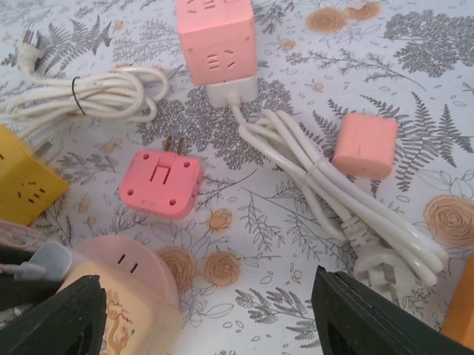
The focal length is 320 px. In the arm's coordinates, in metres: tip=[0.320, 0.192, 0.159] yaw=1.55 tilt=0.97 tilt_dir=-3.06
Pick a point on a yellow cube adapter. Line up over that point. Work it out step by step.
Yellow cube adapter: pixel (16, 186)
Spot straight below the gripper: (251, 331)
Offset right in the picture ≈ -0.181 m
Offset up in the picture ≈ 0.104 m
Picture right, in the arm's axes = (cos(yaw), sin(yaw)) = (cos(1.55), sin(1.55)) = (0.021, 1.000)
Picture up, in the arm's axes = (-sin(yaw), cos(yaw)) = (-1.000, 0.021)
Move = offset right × picture right + offset up × picture up = -0.181 × (0.021, 1.000) + 0.104 × (-1.000, 0.021) = (-0.108, -0.179) m
Goal = tip + move = (0.320, 0.192) + (-0.108, -0.179) = (0.212, 0.013) m
Length of the move = √((-0.108)² + (-0.179)²) = 0.209 m
Lined up to begin with (within 0.02 m)? 0.209 ≥ 0.02, so no
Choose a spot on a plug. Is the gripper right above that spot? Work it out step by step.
Plug: pixel (162, 180)
Spot straight below the gripper: (251, 331)
Offset right in the picture ≈ -0.066 m
Offset up in the picture ≈ 0.116 m
Picture right, in the arm's axes = (cos(yaw), sin(yaw)) = (cos(1.55), sin(1.55)) = (0.021, 1.000)
Picture up, in the arm's axes = (-sin(yaw), cos(yaw)) = (-1.000, 0.021)
Move = offset right × picture right + offset up × picture up = -0.066 × (0.021, 1.000) + 0.116 × (-1.000, 0.021) = (-0.117, -0.064) m
Goal = tip + move = (0.320, 0.192) + (-0.117, -0.064) = (0.203, 0.128) m
Length of the move = √((-0.117)² + (-0.064)²) = 0.133 m
Lined up (within 0.02 m)? 0.133 ≥ 0.02, so no
